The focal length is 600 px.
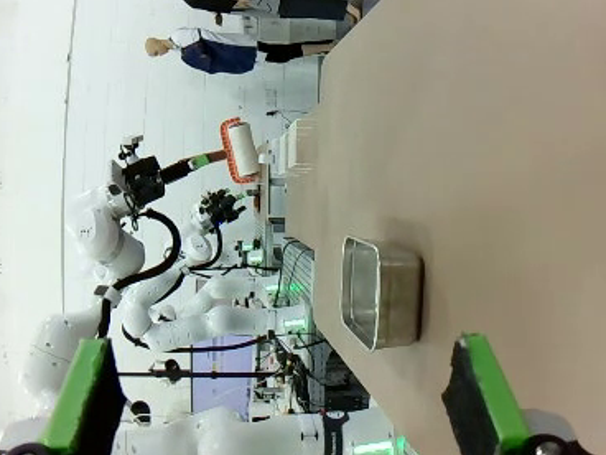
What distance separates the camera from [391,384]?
0.776 metres

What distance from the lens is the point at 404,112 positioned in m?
0.753

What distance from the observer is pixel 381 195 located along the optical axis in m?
0.842

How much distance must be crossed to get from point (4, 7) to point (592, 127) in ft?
15.923

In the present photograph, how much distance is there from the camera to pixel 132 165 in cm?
120.0

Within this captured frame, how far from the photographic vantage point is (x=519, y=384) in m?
0.452

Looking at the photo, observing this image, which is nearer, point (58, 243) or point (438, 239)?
point (438, 239)

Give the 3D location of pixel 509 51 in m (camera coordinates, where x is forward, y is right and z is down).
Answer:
(0.475, 0.177, -0.148)

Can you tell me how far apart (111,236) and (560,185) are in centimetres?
96.9

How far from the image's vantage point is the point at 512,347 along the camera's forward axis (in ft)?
1.538

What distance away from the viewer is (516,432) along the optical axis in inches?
4.04

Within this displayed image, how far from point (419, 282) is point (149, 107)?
4236 millimetres

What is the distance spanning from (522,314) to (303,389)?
1.964 metres

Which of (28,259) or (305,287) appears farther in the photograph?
(28,259)

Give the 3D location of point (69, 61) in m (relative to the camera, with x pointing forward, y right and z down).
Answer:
(4.311, -1.829, -1.282)

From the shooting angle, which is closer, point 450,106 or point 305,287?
point 450,106

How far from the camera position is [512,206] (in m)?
0.477

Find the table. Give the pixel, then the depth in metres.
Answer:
(588, 119), 0.370 metres
